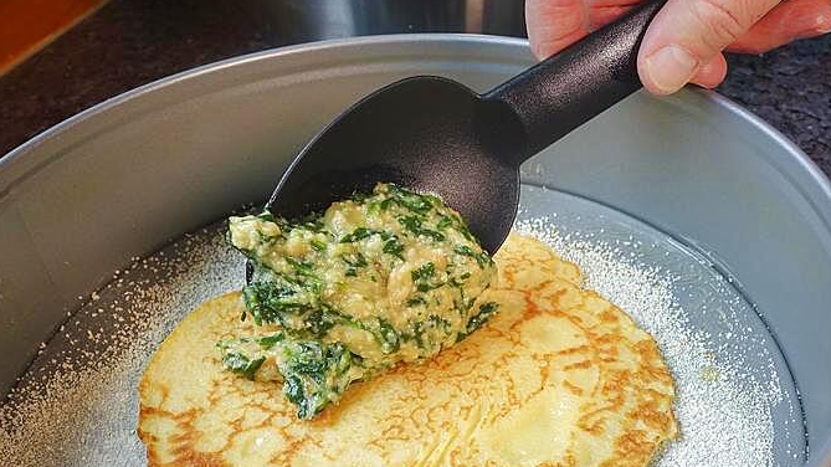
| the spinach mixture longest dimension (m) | 0.081 |
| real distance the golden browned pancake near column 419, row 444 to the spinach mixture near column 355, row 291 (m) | 0.047 |
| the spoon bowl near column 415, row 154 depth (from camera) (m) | 0.384 |
